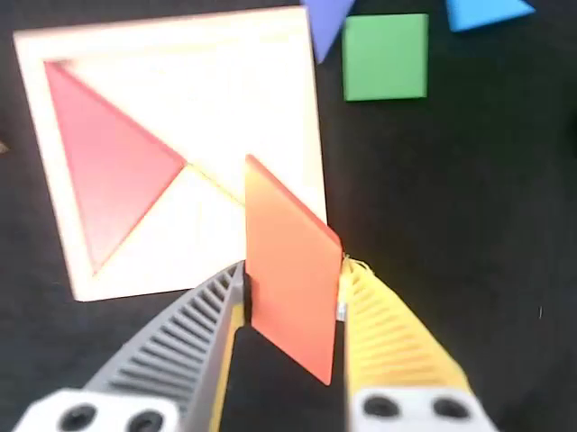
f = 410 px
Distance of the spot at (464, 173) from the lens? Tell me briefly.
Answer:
Maybe 200 mm.
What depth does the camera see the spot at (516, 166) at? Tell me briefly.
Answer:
Estimated at 201 mm.
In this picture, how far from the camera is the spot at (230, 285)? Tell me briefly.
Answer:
Looks like 115 mm.
